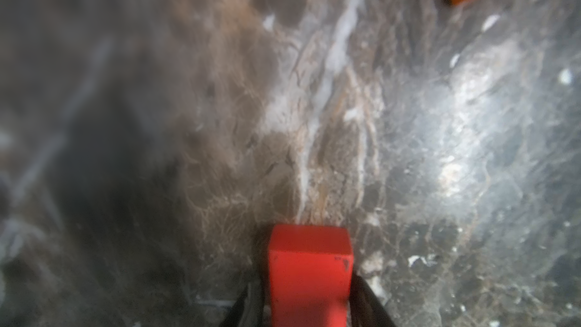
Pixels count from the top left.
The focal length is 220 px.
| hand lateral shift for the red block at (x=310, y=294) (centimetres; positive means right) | 0.3 |
